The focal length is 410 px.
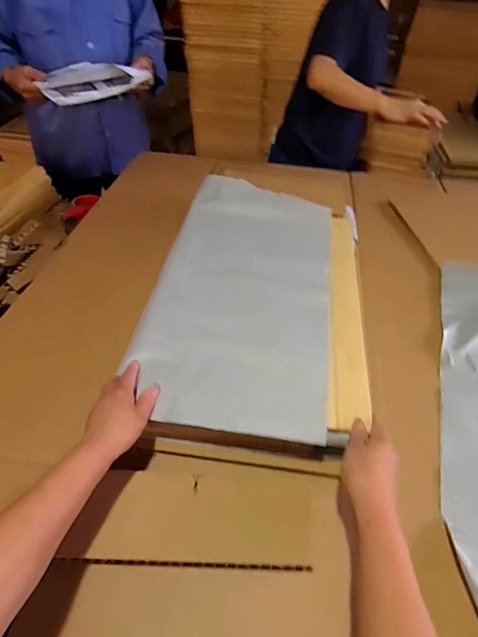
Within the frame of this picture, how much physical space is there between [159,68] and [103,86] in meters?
0.259

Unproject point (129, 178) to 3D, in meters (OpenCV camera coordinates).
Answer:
(-0.321, -0.408, 1.208)

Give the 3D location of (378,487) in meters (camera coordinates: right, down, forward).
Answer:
(0.154, 0.186, 0.456)

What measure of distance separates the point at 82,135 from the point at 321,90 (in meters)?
0.809

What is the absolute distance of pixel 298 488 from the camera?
545 mm

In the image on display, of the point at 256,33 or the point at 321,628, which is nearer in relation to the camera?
the point at 321,628

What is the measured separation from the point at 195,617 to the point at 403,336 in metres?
0.543

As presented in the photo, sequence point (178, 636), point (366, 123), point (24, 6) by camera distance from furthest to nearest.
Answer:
point (366, 123)
point (24, 6)
point (178, 636)

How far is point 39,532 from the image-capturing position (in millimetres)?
379

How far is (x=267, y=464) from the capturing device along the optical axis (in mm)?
567

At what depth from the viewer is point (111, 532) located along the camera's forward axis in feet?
1.637

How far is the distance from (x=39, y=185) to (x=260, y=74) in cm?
109.3

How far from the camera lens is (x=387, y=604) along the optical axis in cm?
37.1

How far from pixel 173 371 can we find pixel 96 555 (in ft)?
0.815

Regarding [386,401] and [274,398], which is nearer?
[274,398]

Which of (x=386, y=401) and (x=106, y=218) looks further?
(x=106, y=218)

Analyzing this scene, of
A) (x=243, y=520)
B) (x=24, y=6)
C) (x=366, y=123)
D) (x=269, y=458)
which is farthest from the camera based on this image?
(x=366, y=123)

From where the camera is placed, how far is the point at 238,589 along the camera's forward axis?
468 mm

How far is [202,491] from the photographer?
536mm

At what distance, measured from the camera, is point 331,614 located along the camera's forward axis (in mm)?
452

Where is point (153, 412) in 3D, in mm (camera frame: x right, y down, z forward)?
(-117, 128, 564)

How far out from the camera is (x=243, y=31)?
5.592 ft

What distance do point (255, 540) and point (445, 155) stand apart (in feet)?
6.344
